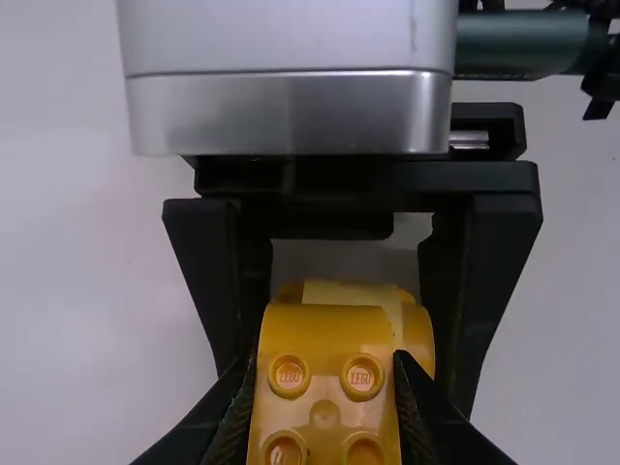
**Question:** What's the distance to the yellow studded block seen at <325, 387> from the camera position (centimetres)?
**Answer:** From the viewpoint of this photo, the yellow studded block seen at <325, 387> is 8.4 cm away.

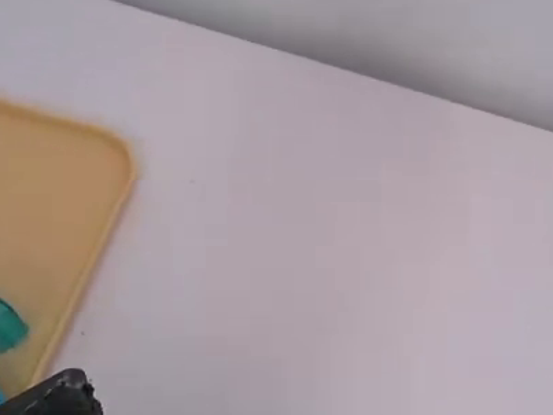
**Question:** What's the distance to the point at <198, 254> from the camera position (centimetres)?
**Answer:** From the viewpoint of this photo, the point at <198, 254> is 33.6 cm away.

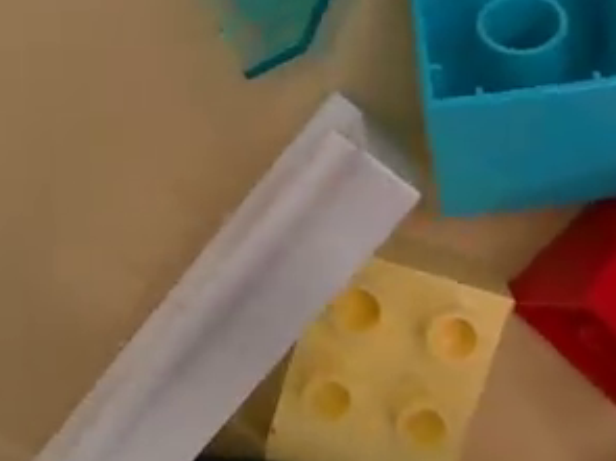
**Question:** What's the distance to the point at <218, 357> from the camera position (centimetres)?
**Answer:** From the viewpoint of this photo, the point at <218, 357> is 11.5 cm away.

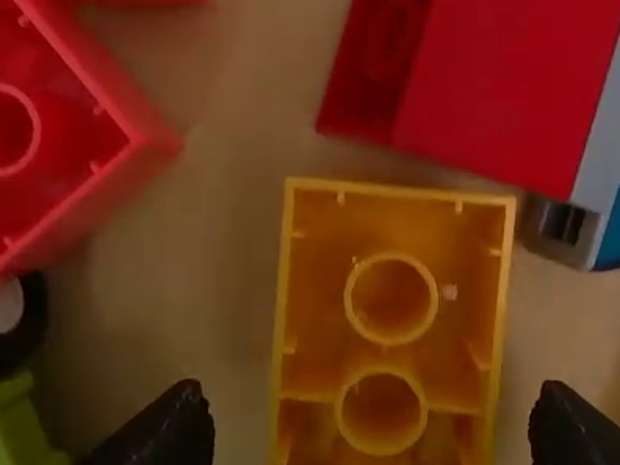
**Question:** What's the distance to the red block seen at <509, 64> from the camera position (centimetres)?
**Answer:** From the viewpoint of this photo, the red block seen at <509, 64> is 7.7 cm away.

